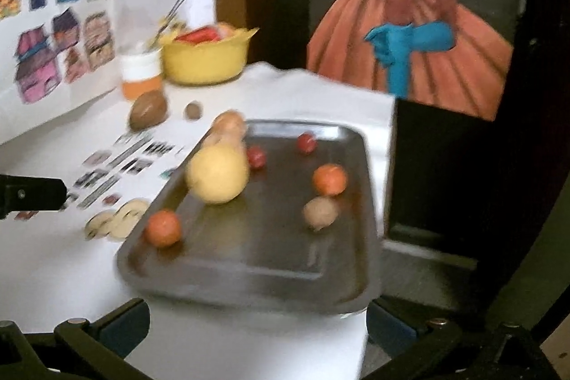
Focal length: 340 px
So the gripper opens to 1 inch. Is the yellow fruit at (217, 173) narrow enough for it?
Nope.
With the yellow fruit at (217, 173) as the destination, does the brown fruit at (150, 110) travel closer to the camera or farther from the camera?
Closer.
Direction in the image for moving the brown fruit at (150, 110) to the yellow fruit at (217, 173)? Answer up or down.
Down.
Which direction must the brown fruit at (150, 110) be moved, horizontally, to be centred in the photograph?
Right.
